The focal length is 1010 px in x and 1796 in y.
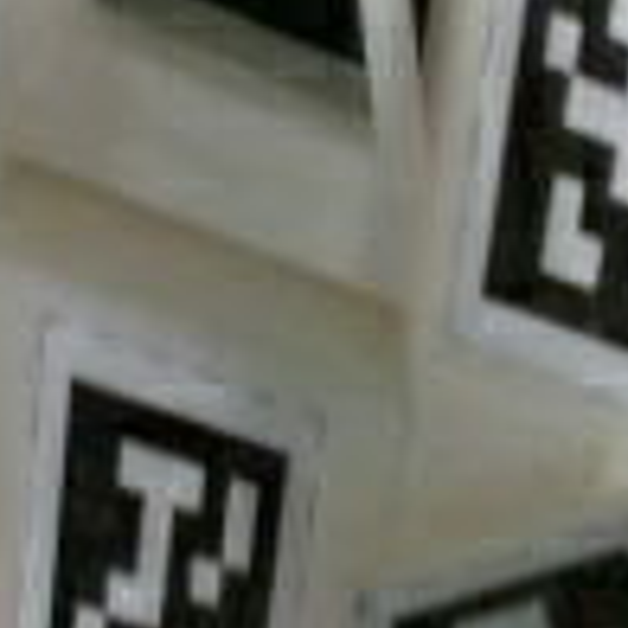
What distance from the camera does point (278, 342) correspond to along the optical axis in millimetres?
93

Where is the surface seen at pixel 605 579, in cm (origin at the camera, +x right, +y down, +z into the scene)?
(2.2, 1.1, 7.3)

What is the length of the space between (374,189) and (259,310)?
0.01 meters

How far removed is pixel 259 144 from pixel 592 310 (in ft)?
0.11

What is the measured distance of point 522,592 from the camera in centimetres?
7.5

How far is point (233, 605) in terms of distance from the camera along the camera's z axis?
0.10 meters

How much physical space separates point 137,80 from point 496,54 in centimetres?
3.4

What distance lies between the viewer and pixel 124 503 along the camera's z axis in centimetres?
9.5

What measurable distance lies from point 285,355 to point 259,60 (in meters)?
0.02

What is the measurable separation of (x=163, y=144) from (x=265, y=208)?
10 millimetres

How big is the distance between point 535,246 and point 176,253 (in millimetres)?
34

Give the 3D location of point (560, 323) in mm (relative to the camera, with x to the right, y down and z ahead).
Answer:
(23, 0, 92)

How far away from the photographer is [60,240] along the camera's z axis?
0.09 meters

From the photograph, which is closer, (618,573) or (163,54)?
(618,573)

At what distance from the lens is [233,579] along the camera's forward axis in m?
0.10

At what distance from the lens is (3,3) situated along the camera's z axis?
0.10m

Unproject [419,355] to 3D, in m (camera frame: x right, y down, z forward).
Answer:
(0.010, 0.002, 0.093)

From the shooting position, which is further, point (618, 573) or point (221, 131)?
point (221, 131)

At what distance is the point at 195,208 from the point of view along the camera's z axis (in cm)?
9.9

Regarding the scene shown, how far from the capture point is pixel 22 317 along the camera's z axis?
0.09m

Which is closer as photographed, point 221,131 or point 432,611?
point 432,611
